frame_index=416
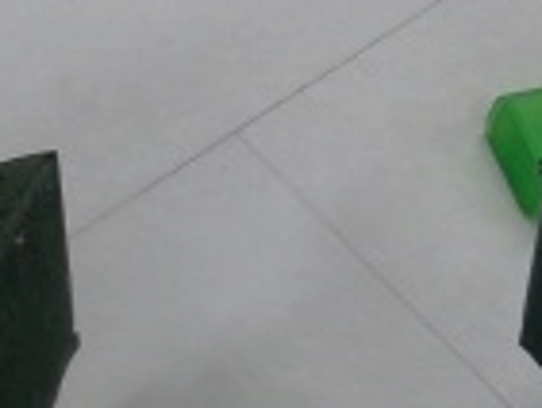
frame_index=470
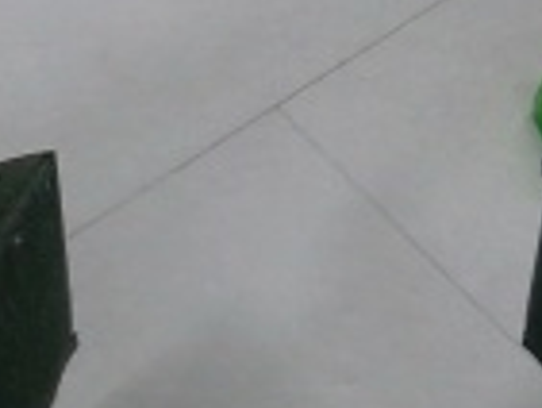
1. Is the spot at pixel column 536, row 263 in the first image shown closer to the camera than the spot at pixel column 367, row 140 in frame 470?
Yes
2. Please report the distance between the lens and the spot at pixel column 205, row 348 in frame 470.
Roughly 135 mm
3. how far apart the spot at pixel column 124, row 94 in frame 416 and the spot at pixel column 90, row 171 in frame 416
Roughly 20 mm
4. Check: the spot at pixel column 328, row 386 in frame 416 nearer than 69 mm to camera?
No
